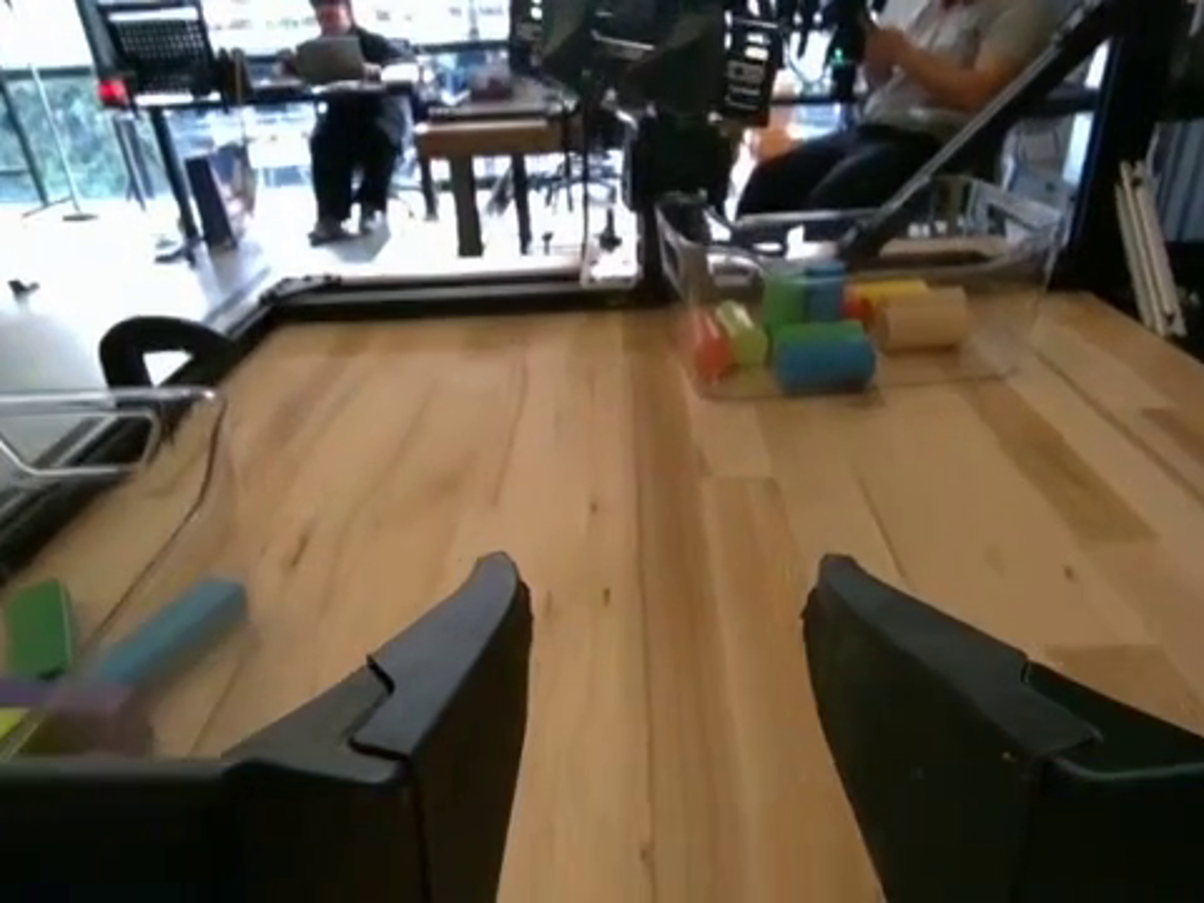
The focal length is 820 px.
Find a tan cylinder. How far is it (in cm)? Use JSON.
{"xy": [919, 322], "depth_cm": 60.9}
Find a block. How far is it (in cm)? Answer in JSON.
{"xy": [38, 615], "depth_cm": 36.5}
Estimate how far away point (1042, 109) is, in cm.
66.0
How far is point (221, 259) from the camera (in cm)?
408.1
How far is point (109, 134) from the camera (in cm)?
421.2
